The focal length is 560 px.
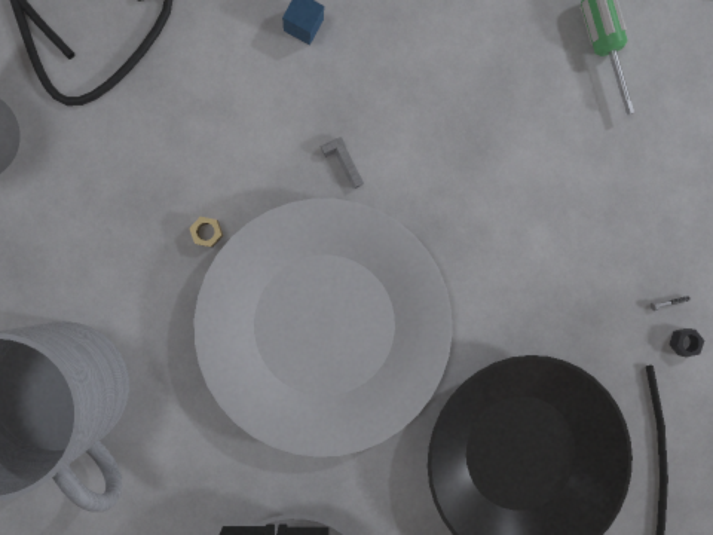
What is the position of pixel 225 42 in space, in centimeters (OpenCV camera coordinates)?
(-9.4, -16.1, 40.2)

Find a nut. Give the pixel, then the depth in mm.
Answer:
(199,225), 389 mm

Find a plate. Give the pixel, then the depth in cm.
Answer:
(323, 327), 40.0 cm

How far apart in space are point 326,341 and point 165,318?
113mm

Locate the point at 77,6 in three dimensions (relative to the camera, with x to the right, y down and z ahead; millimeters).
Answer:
(-195, -182, 394)

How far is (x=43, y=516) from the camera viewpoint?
0.384 metres

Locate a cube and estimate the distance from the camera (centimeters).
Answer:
(303, 20), 38.6 centimeters

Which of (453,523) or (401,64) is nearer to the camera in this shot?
(453,523)

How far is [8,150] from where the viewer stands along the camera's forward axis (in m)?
0.377

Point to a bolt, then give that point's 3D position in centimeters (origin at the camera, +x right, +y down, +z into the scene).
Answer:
(669, 302), at (23.7, 2.6, 42.3)

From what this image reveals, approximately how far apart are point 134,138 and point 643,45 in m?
0.388

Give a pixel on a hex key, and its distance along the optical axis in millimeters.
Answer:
(343, 159), 400 millimeters

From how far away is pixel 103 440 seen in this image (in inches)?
15.30

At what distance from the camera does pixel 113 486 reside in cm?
34.9

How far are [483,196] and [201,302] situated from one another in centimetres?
21.7

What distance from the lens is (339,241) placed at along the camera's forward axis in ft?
1.305

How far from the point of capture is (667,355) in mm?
427

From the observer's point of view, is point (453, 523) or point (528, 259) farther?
point (528, 259)

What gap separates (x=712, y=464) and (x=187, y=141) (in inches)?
18.13

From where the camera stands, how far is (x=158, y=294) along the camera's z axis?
39.4cm

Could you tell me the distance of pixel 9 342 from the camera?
37.0 centimetres
